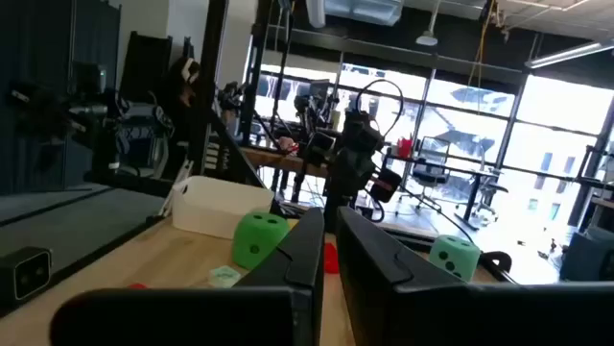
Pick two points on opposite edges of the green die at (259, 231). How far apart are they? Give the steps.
Physical size ≈ 9.9 cm
Endpoints: (234, 261), (273, 215)
Apparent size = √((273 - 234)² + (261 - 215)²) = 60 px
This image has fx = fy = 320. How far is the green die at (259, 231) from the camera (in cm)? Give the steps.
Distance = focal length × physical size / apparent size = 320 × 9.9 / 60 = 52.8 cm
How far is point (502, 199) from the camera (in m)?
4.44
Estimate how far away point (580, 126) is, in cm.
431.2
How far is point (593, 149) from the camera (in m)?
4.25
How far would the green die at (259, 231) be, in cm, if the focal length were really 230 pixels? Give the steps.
Distance = focal length × physical size / apparent size = 230 × 9.9 / 60 = 38.0 cm
